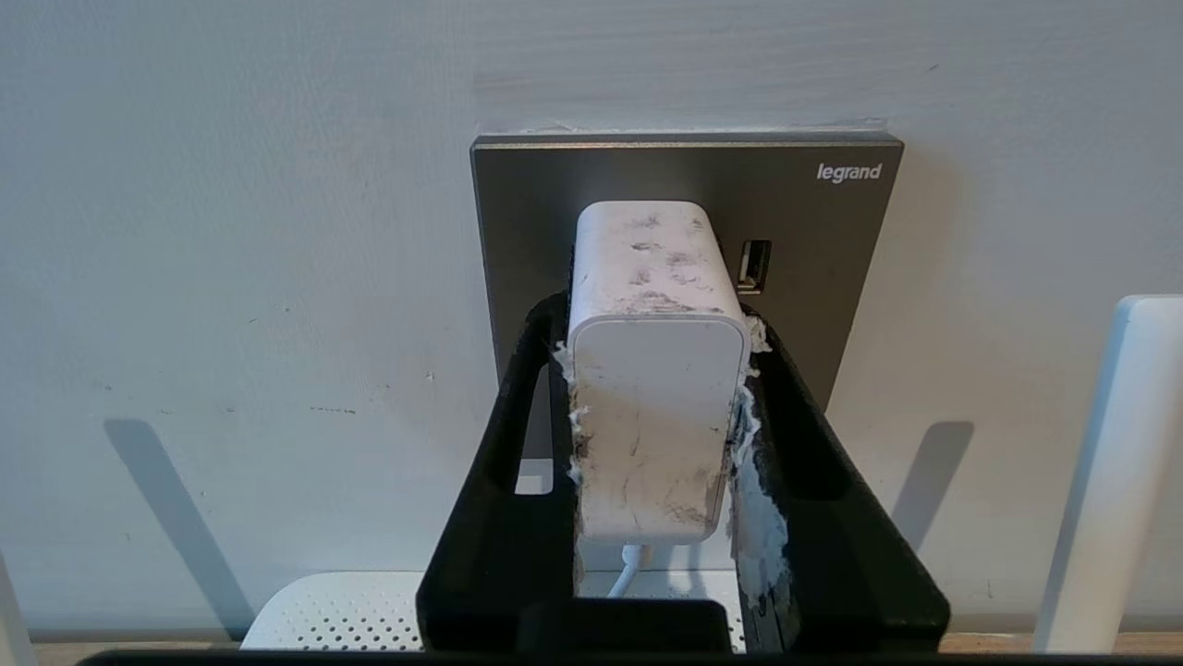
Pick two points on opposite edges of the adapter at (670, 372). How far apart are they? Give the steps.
Real span ≈ 3.0 cm
Opposite edges: (564, 372), (749, 372)
Span in the image = 749 − 564 = 185 px
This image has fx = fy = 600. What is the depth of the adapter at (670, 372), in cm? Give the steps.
Depth = focal length × real span / span in the image = 600 × 3.0 / 185 = 9.7 cm
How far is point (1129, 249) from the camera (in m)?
0.14
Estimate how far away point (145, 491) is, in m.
0.19
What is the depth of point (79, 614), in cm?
22.7
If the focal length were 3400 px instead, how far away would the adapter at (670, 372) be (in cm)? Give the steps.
Depth = focal length × real span / span in the image = 3400 × 3.0 / 185 = 55.1 cm
